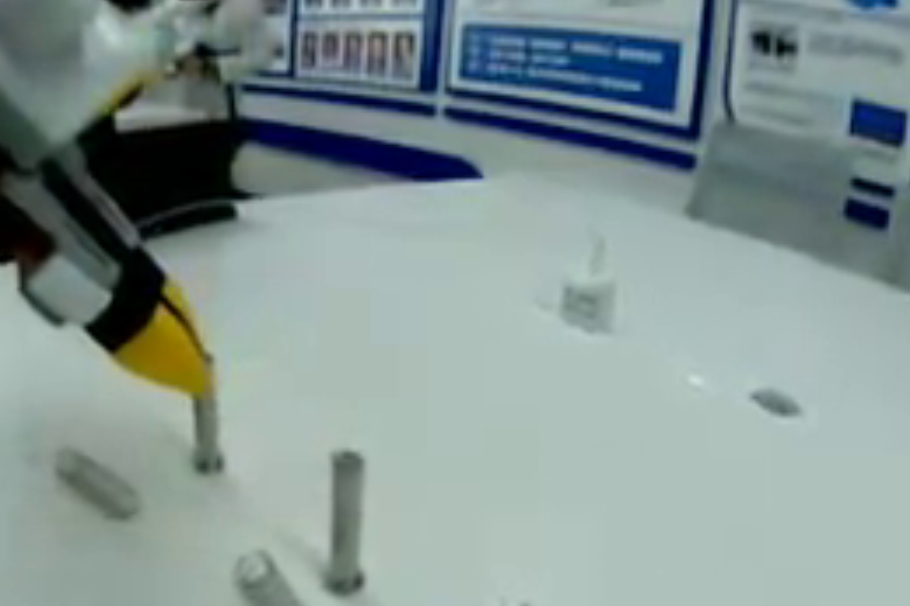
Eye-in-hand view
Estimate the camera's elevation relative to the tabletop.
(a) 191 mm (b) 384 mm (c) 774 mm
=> a
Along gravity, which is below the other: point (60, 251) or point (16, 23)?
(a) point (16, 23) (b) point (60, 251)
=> b
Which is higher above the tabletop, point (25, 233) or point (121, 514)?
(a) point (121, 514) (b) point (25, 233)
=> b
